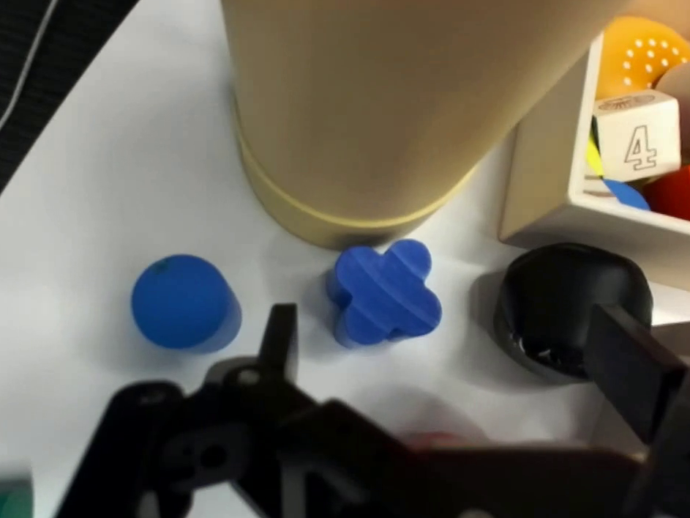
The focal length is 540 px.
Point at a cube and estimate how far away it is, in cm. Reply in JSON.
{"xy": [637, 138], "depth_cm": 22.0}
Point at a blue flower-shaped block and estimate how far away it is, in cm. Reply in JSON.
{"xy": [388, 293], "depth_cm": 19.5}
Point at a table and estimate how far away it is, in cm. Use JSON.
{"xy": [102, 204], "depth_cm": 23.0}
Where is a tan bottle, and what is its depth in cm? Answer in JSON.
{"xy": [372, 108], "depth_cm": 11.2}
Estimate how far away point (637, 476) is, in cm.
7.8
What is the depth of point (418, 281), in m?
0.197
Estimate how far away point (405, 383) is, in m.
0.231
